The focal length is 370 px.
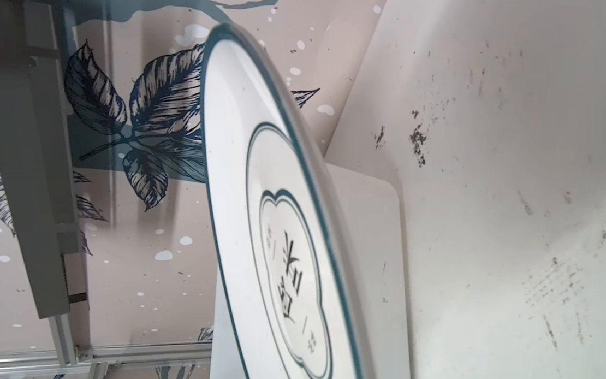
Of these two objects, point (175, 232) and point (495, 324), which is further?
point (175, 232)

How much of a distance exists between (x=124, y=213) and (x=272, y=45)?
0.403 meters

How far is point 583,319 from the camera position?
18.8cm

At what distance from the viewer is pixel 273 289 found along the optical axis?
182mm

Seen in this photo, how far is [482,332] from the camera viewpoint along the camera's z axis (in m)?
0.262

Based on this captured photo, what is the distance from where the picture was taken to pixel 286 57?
1.878 ft

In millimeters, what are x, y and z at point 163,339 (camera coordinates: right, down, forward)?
(-347, 368, 1025)

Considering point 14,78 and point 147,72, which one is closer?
point 14,78

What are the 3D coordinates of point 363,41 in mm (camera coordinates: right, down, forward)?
(94, -203, 556)

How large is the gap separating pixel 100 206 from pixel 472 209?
649 millimetres

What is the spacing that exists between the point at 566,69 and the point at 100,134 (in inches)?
24.55

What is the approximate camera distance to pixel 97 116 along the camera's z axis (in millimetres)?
618

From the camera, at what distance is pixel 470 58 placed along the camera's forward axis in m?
0.321

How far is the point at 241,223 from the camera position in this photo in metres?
0.201

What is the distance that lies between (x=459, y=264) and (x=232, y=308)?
18.8 cm

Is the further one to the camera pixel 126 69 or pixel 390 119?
pixel 126 69

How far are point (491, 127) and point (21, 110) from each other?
0.429 m

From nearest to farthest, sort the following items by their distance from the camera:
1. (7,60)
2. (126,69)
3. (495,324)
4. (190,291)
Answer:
(495,324) < (7,60) < (126,69) < (190,291)

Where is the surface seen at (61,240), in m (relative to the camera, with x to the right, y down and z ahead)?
(-0.296, 0.065, 0.542)

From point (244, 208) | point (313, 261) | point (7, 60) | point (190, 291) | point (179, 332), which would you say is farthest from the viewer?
point (179, 332)

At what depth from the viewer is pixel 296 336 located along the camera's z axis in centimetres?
16.6

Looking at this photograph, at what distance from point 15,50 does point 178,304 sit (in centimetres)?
65.2

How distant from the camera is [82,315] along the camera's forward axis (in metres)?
0.914
